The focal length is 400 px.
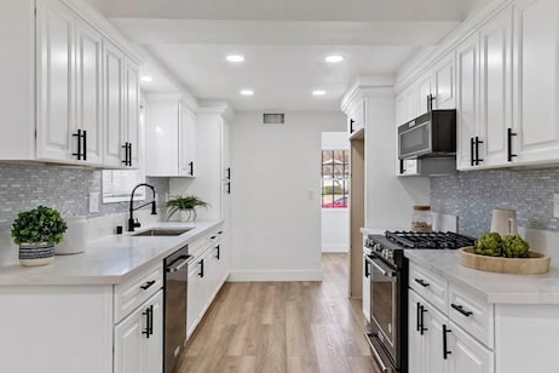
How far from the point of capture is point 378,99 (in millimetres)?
3871

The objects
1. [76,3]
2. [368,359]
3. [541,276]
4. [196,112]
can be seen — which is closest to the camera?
[541,276]

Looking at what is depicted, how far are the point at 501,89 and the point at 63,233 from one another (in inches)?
91.7

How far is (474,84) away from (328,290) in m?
3.57

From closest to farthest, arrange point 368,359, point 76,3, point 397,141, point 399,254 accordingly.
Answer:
point 76,3 → point 399,254 → point 368,359 → point 397,141

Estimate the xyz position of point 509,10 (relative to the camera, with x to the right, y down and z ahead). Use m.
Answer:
(1.09, -0.83, 1.86)

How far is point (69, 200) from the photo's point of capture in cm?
271

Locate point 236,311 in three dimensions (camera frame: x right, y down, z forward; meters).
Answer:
(-0.45, 1.33, 4.30)

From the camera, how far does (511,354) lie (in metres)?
1.48

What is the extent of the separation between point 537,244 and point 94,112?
8.28ft

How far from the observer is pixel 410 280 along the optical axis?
242cm

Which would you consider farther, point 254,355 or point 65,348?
point 254,355

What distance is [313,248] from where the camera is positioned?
5.71 metres

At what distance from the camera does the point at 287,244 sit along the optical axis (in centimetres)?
573

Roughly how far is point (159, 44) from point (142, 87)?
1.42 metres

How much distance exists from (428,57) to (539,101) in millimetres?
1338

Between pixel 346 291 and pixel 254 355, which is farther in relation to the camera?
pixel 346 291

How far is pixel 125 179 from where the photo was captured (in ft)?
12.2

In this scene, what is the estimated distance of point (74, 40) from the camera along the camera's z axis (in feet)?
6.75

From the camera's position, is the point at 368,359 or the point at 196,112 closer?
the point at 368,359

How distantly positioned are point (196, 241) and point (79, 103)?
1.69m

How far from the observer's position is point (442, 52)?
266 centimetres

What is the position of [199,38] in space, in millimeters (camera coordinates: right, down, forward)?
(-495, -916, 2510)
